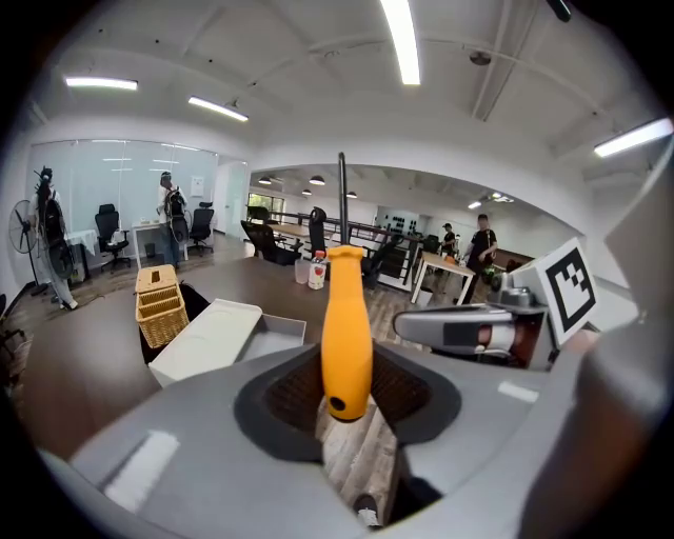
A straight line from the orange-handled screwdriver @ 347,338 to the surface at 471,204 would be five hundred eleven centimetres long.
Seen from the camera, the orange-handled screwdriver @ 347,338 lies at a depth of nine centimetres.
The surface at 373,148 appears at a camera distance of two hundred twenty-nine centimetres.
